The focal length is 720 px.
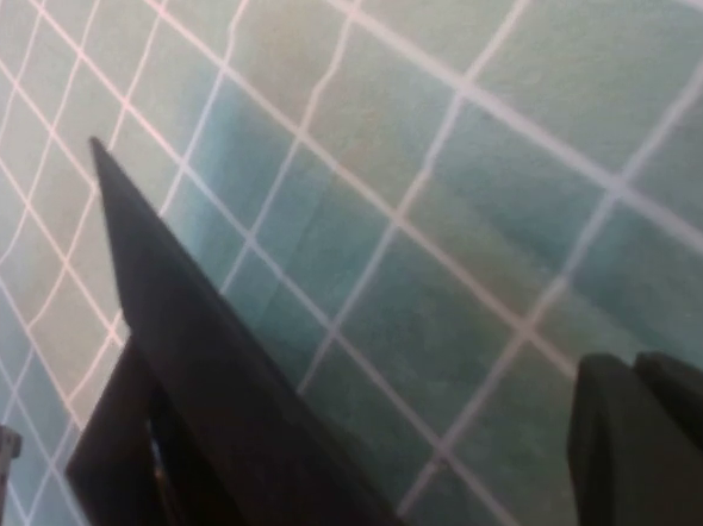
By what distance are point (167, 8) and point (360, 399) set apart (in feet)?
0.582

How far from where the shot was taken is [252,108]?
0.253m

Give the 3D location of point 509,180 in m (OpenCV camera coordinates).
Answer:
(0.040, -0.021, 0.185)

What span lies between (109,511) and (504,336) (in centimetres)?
13.9

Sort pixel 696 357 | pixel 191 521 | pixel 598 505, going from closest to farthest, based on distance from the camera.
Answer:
pixel 598 505 → pixel 696 357 → pixel 191 521

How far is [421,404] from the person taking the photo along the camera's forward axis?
199 millimetres

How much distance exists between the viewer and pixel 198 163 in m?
0.272

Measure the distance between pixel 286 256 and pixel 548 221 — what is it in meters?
0.092

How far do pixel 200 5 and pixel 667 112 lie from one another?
182 millimetres

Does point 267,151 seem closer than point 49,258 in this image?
Yes

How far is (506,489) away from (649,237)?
71 mm

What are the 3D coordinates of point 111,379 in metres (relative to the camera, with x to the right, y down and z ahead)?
(-0.077, 0.037, 0.233)

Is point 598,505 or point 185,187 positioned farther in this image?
point 185,187

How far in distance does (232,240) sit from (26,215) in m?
0.161

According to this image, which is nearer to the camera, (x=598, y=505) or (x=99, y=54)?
(x=598, y=505)

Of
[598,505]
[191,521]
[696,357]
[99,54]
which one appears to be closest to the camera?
[598,505]

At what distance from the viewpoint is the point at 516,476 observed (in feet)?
0.589

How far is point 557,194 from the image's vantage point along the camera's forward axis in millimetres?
176

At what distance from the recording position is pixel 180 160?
279 mm

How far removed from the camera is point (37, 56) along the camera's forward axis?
1.193ft

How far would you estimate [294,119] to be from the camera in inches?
9.39

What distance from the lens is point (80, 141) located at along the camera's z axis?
33.1 centimetres

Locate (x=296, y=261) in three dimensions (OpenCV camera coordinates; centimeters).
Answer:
(-1.8, -0.1, 23.5)
